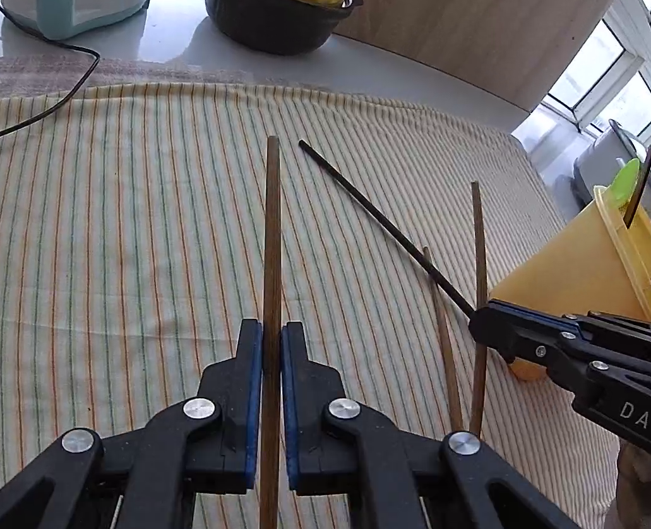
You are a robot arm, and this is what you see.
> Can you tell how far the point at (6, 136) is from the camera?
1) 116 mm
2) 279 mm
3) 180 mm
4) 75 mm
3) 180 mm
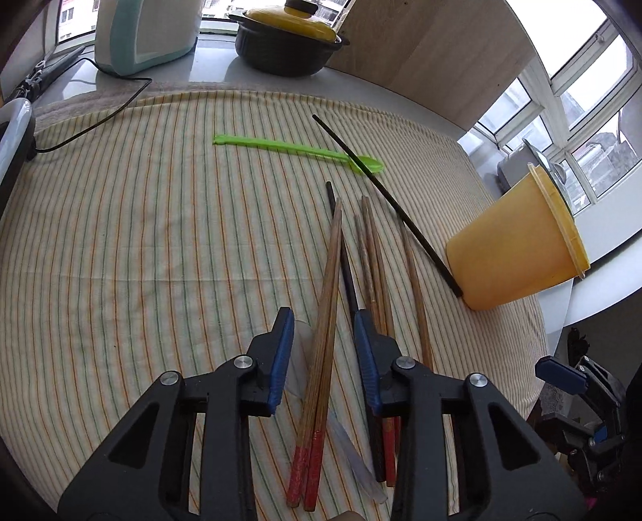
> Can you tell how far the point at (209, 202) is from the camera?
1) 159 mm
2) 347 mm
1) 159 mm
